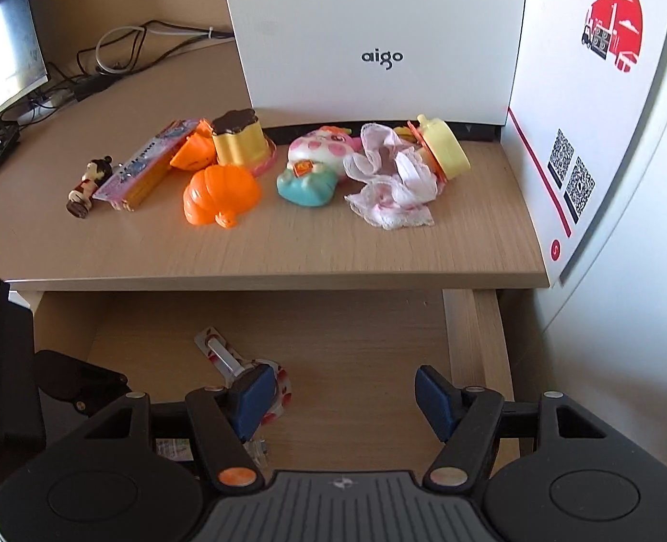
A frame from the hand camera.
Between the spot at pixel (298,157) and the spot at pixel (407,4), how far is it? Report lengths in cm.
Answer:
They're about 14.5 centimeters apart.
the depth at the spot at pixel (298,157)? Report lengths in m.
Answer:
I'd estimate 0.248 meters.
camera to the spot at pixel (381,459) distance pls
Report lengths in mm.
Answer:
It's roughly 251 millimeters from the lens.
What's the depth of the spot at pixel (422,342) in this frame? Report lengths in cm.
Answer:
I'd say 30.9 centimeters.
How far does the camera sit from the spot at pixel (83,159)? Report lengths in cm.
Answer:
36.1 centimeters, roughly.
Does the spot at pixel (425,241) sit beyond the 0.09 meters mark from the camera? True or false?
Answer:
true
